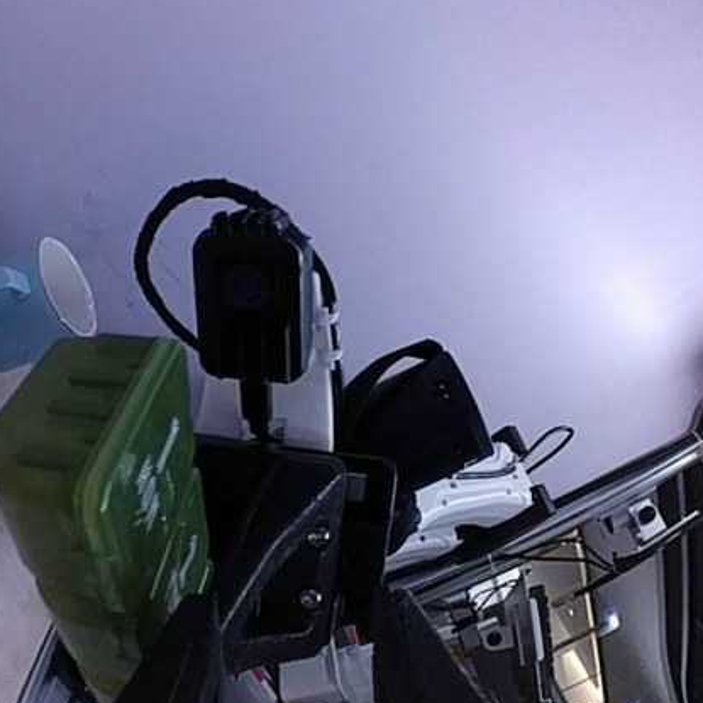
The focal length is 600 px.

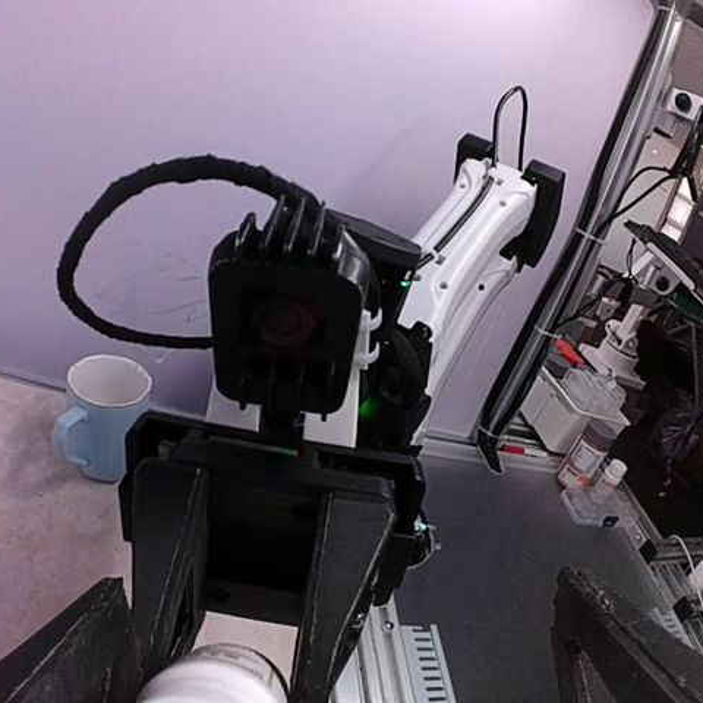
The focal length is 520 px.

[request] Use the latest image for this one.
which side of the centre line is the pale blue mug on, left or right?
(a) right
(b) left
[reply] (b)
